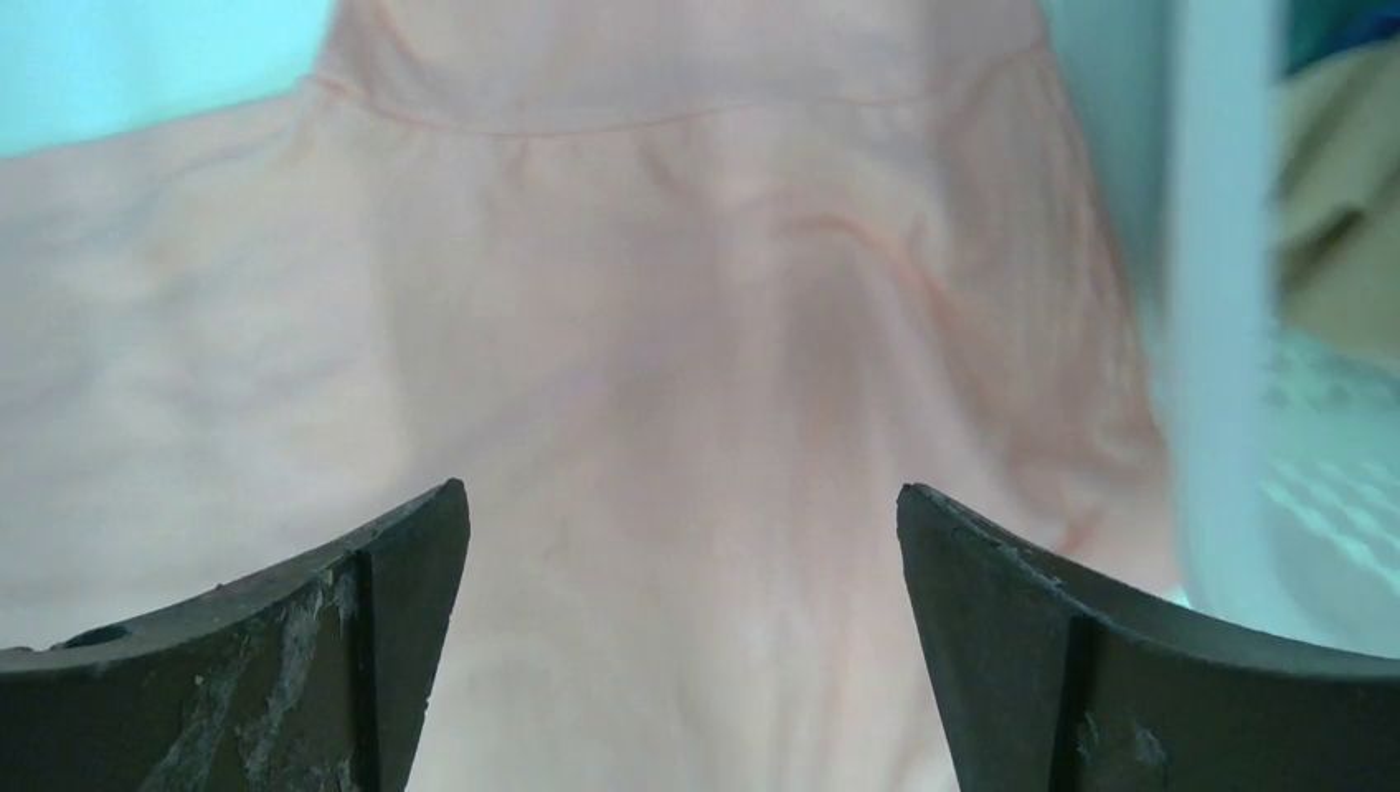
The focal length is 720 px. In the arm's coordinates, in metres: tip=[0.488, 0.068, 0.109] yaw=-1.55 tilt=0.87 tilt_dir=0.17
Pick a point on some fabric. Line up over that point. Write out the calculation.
Fabric: at (654, 263)
Going straight down, the gripper lands at: (729, 460)
Offset right in the picture ≈ -0.025 m
Offset up in the picture ≈ 0.064 m
Picture right, in the arm's axes = (cos(yaw), sin(yaw)) = (cos(-1.55), sin(-1.55)) = (0.021, -1.000)
Picture up, in the arm's axes = (-sin(yaw), cos(yaw)) = (1.000, 0.021)
Move = offset right · picture right + offset up · picture up = -0.025 · (0.021, -1.000) + 0.064 · (1.000, 0.021) = (0.063, 0.026) m
Target = tip + move = (0.488, 0.068) + (0.063, 0.026) = (0.551, 0.094) m
Distance to move = √(0.063² + 0.026²) = 0.068 m
Lined up to begin with (within 0.02 m)? 0.068 ≥ 0.02, so no
